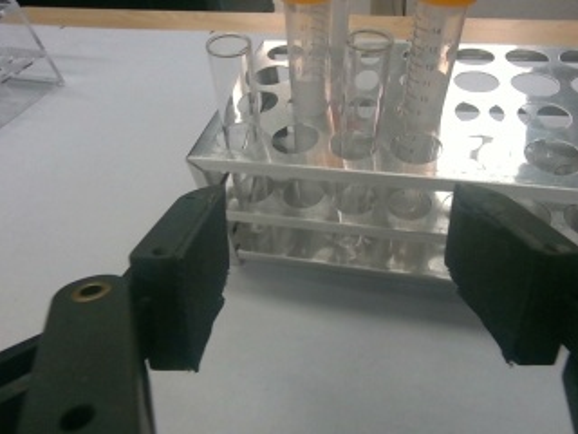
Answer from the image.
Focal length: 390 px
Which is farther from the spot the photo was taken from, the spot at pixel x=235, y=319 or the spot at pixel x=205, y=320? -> the spot at pixel x=235, y=319
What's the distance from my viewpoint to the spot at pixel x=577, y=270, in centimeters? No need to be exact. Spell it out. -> seven centimetres
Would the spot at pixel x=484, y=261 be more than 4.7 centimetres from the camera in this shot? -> yes
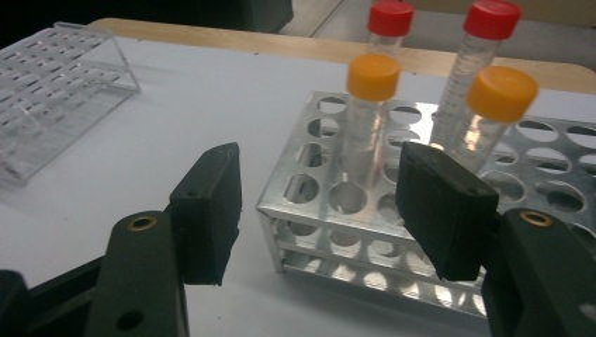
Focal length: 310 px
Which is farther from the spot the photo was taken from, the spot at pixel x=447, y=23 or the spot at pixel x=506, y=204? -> the spot at pixel x=447, y=23
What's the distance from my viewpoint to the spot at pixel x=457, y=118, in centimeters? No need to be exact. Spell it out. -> seventeen centimetres
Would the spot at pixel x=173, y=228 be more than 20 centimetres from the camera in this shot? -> no
